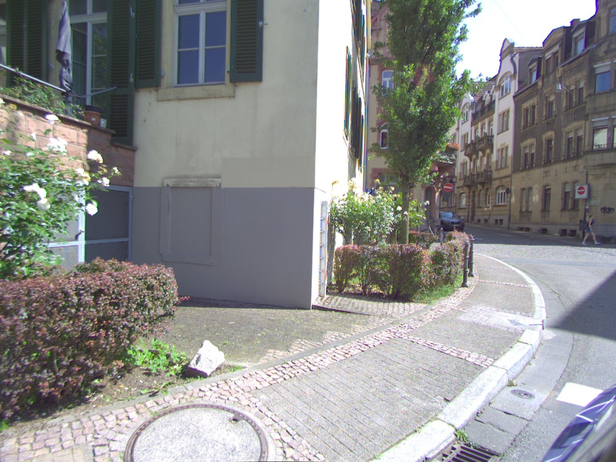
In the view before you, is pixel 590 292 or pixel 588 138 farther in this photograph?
pixel 588 138

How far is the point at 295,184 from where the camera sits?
5613 millimetres

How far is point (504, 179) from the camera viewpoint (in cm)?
3761

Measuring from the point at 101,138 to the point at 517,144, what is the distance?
37.6 meters

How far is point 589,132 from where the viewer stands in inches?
989

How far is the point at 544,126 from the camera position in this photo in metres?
31.3

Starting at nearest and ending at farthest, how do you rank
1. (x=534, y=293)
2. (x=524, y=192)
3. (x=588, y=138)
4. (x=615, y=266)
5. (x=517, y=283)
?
(x=534, y=293) < (x=517, y=283) < (x=615, y=266) < (x=588, y=138) < (x=524, y=192)

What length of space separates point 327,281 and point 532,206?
106 feet

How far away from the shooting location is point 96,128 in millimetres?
5167

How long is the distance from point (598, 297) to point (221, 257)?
7.50 meters

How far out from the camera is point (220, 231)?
5.80 m

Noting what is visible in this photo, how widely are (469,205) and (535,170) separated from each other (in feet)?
44.7

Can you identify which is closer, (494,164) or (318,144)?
(318,144)

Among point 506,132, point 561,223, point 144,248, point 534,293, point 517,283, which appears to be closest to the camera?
point 144,248

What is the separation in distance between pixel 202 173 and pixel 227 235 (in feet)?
3.31

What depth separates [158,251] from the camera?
6016 millimetres

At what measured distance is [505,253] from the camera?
54.2 feet

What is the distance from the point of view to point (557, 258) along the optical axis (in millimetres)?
15111

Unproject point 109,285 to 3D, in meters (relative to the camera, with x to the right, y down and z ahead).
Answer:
(-3.22, 0.86, 5.99)

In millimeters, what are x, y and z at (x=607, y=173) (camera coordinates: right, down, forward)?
(18245, -3395, 24739)

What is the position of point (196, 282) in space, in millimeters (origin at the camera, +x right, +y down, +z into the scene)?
(-1763, 779, 5886)

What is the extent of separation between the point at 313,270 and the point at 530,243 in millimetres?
19673
